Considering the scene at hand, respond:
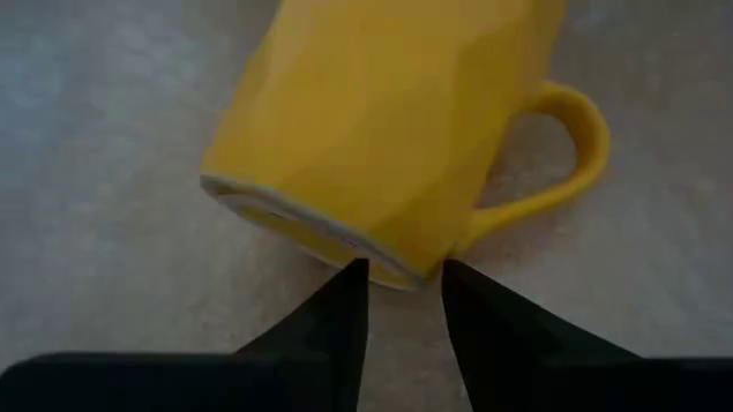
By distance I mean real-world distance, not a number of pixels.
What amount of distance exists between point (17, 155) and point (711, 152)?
35.0cm

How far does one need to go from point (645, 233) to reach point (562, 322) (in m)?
0.11

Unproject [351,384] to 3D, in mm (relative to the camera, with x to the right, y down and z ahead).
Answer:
(-3, 36, 74)

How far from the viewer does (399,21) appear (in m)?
0.10

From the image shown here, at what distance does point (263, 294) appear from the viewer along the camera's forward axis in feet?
0.50

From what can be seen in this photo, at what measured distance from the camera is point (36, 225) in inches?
7.28

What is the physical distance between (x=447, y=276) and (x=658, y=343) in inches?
3.42

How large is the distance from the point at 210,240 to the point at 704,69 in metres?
0.25

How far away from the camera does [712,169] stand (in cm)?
15.7

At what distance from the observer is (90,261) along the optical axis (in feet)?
0.56

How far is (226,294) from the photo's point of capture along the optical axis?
15.4 centimetres

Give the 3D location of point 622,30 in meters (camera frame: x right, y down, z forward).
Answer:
(0.134, -0.092, 0.194)

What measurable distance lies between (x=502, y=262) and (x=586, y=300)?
0.105 ft

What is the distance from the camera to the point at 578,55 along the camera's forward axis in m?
0.19

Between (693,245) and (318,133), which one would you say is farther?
(693,245)

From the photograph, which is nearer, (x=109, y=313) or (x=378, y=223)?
(x=378, y=223)

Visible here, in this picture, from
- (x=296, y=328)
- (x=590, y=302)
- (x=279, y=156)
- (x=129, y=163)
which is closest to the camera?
(x=296, y=328)

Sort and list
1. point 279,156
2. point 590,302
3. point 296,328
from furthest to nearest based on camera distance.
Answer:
point 590,302, point 279,156, point 296,328

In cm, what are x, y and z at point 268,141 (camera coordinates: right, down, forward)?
(-2.4, -1.6, 9.0)

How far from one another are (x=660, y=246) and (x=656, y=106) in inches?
2.93

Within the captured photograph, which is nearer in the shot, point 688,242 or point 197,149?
point 688,242

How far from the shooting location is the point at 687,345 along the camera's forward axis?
0.12 metres

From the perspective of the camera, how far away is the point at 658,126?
0.17 m
